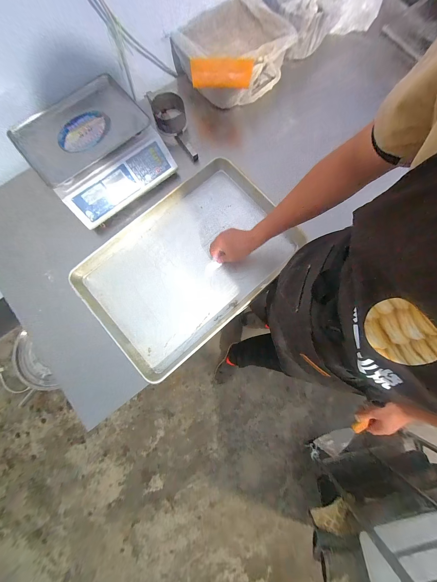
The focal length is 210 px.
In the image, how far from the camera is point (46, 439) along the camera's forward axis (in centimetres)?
122.0

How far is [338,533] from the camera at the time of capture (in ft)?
2.965

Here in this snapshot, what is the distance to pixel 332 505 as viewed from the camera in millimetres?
969

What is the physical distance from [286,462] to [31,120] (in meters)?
1.878

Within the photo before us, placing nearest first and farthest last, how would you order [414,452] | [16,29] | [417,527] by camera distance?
[16,29] → [417,527] → [414,452]

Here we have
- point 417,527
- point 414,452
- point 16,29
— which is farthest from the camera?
point 414,452

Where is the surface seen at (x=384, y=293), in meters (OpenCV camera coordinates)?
(0.212, 0.003, 0.265)

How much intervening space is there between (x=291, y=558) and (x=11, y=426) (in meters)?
1.776

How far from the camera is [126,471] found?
4.060 feet

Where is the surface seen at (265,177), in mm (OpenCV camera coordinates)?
(160, -386, 699)

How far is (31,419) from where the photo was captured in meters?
1.306

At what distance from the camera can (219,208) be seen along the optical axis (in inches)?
26.36

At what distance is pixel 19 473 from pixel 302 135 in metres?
2.273

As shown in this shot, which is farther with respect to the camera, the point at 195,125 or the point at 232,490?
the point at 232,490

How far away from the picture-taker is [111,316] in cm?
60.0

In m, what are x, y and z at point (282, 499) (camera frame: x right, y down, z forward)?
(0.386, 1.265, 1.252)

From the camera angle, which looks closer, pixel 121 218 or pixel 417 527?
pixel 121 218

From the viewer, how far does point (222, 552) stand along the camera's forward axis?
1173 millimetres

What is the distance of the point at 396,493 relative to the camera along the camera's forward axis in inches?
38.59

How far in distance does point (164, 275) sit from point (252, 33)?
0.853 m

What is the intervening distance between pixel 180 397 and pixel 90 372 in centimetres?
85.7

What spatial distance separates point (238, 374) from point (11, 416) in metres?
1.442
